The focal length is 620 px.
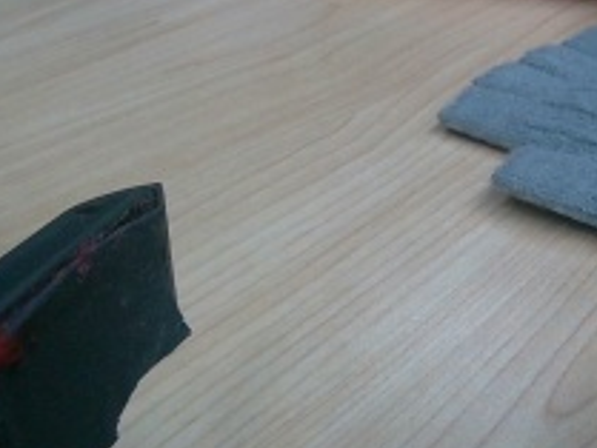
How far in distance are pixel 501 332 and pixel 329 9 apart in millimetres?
221

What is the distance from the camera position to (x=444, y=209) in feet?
0.622

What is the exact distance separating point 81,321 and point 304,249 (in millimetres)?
114

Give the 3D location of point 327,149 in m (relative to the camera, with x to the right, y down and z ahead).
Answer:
(0.011, -0.027, 0.225)

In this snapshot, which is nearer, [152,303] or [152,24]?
[152,303]

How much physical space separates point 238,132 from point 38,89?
10.9 centimetres

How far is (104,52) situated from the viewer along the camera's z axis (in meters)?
0.318

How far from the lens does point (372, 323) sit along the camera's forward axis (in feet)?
0.531

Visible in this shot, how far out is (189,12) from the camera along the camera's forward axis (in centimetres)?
34.3

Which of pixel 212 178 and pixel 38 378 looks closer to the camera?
pixel 38 378

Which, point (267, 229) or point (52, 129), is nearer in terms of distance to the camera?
point (267, 229)

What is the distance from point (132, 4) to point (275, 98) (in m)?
0.151

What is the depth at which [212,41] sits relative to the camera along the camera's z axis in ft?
1.020

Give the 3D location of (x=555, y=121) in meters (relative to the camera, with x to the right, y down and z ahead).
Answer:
(0.088, -0.035, 0.200)

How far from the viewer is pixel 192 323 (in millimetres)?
174

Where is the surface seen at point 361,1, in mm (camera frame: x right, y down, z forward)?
(34, -118, 323)

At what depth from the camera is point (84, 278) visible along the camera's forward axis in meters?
0.077

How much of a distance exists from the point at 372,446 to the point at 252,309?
53mm

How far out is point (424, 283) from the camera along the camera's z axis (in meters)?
0.168

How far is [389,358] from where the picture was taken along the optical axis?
0.153 m

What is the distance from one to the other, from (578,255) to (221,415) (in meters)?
0.103

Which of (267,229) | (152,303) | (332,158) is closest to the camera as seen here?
(152,303)

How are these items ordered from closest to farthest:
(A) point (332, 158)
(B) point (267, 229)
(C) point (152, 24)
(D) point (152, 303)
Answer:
(D) point (152, 303), (B) point (267, 229), (A) point (332, 158), (C) point (152, 24)
